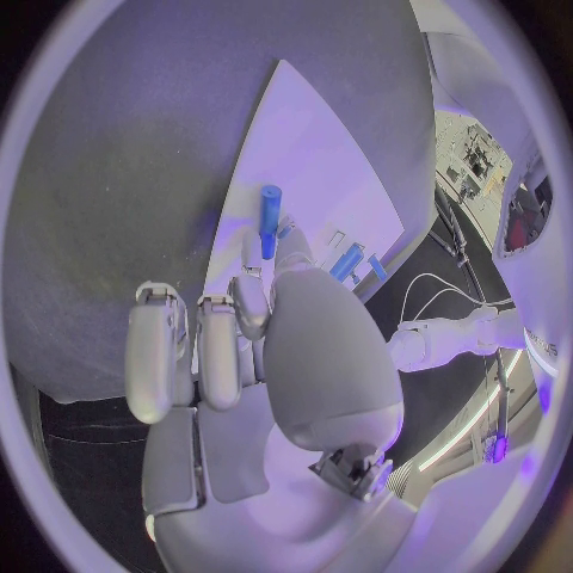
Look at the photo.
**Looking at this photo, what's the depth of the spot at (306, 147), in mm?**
96mm

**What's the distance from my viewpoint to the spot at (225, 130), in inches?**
3in

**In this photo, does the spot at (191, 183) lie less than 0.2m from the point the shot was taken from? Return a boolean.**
true

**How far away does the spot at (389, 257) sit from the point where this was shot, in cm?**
40cm

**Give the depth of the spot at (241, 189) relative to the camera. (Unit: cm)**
10cm

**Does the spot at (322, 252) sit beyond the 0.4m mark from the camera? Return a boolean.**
false

